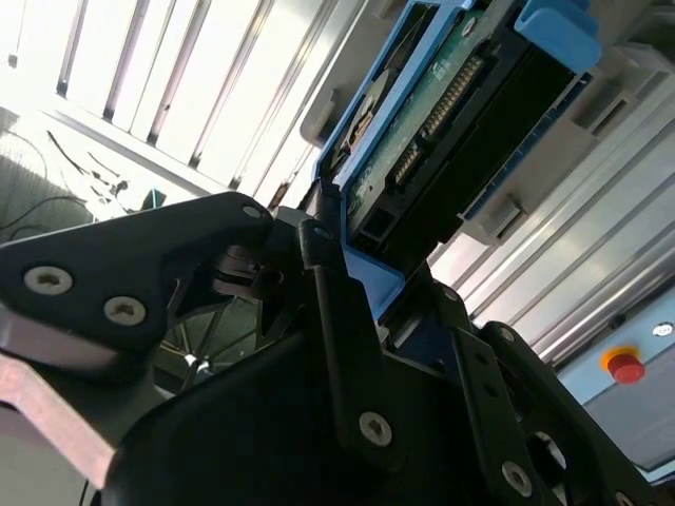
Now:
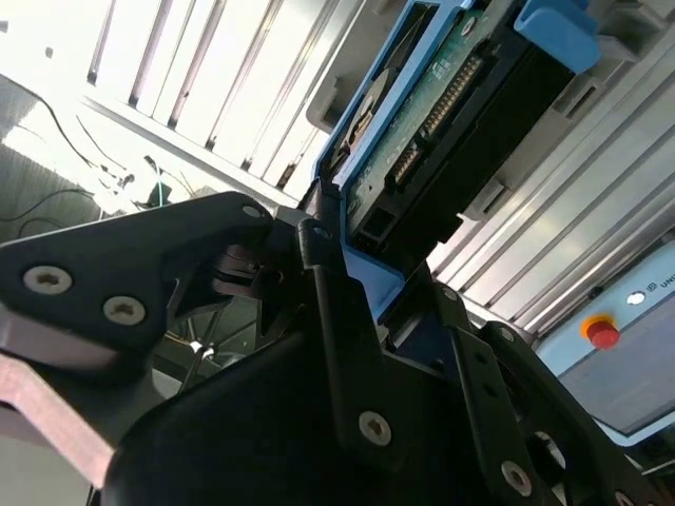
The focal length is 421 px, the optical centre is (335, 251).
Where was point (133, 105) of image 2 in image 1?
[108, 119]
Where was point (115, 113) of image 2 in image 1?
[89, 128]
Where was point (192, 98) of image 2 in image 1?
[173, 111]
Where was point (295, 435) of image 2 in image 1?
on the gripper
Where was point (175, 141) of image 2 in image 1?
[156, 159]
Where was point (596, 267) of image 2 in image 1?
[618, 293]
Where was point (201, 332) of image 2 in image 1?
[197, 344]
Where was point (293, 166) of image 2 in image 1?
[287, 185]
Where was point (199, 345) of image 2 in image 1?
[194, 358]
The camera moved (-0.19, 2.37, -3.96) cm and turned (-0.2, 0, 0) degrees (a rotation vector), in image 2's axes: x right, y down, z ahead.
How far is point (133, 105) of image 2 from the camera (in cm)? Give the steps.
Match in image 1: (108, 119)
Lens distortion: small
With the camera's turn undone = (108, 119) rotated by (0.2, 0, 0) degrees = (108, 117)
Shift in x = 108 - 133 = -25 px
Pixels from centre = 108 - 335 = -227 px
Depth = (focal length * move right - pixels from centre * move ahead) / shift = (421 * (-0.19) - (-227) * (-3.96)) / (-25) = (-79.99 - 898.92) / (-25) = -978.91 / (-25) = 39.2 cm
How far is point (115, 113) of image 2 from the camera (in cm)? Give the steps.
Match in image 1: (89, 128)
Lens distortion: small
With the camera's turn undone = (89, 128) rotated by (0.2, 0, 0) degrees = (89, 126)
Shift in x = 89 - 115 = -26 px
Pixels from centre = 89 - 335 = -246 px
Depth = (focal length * move right - pixels from centre * move ahead) / shift = (421 * (-0.19) - (-246) * (-3.96)) / (-26) = (-79.99 - 974.16) / (-26) = -1054.15 / (-26) = 40.5 cm
